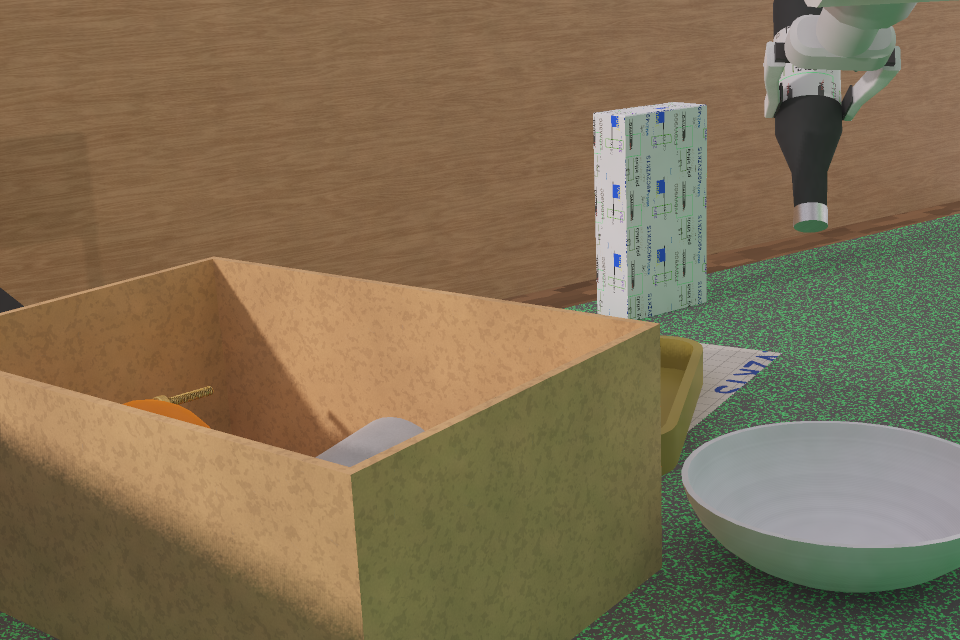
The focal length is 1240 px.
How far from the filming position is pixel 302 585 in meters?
0.43

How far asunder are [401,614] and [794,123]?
0.81 m

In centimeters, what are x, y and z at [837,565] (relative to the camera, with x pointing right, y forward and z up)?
(14.8, 51.6, -10.2)

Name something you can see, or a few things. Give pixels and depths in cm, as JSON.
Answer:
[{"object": "box", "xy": [650, 209], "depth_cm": 97.6}, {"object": "bowl", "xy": [832, 502], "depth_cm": 62.9}]

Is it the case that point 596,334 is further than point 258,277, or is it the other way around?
point 258,277

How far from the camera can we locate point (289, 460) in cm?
42.0

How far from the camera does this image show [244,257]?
12.046 ft

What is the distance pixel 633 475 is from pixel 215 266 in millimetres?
300

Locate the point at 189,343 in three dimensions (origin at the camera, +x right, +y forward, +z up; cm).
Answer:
(-16.9, 72.1, -1.4)

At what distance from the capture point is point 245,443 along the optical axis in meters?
0.43

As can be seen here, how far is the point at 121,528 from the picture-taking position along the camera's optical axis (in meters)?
0.49

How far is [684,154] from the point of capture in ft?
3.23

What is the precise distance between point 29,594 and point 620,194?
0.56m

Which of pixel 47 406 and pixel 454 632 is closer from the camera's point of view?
pixel 454 632

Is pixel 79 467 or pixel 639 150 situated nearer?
pixel 79 467

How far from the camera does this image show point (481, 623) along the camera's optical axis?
0.47 metres

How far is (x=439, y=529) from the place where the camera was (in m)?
0.44

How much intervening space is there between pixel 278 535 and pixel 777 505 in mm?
294
